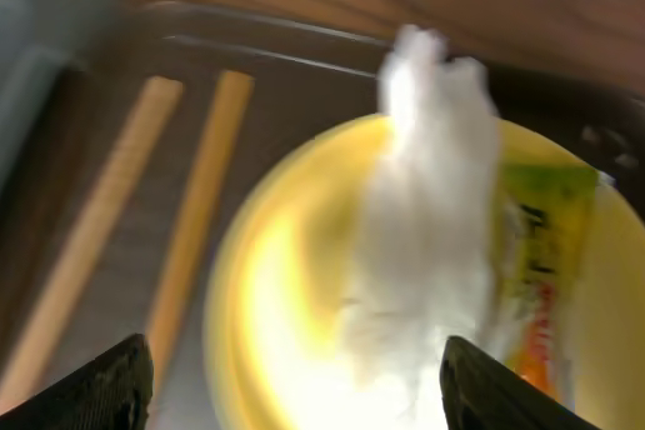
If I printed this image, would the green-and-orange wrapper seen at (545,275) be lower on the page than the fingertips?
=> no
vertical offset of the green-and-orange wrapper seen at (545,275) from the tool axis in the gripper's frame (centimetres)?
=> down: 2.1 cm
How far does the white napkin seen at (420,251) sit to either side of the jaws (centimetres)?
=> right: 5.5 cm
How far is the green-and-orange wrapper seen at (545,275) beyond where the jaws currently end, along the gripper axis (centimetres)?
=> 7.7 cm
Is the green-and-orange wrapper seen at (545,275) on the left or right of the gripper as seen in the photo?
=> right
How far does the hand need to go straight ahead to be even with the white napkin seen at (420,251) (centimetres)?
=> 8.3 cm
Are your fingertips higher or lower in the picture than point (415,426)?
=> higher
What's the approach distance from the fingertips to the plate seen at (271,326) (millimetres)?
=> 71 mm
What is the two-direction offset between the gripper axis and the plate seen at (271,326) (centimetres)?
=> left: 0.9 cm and down: 4.4 cm
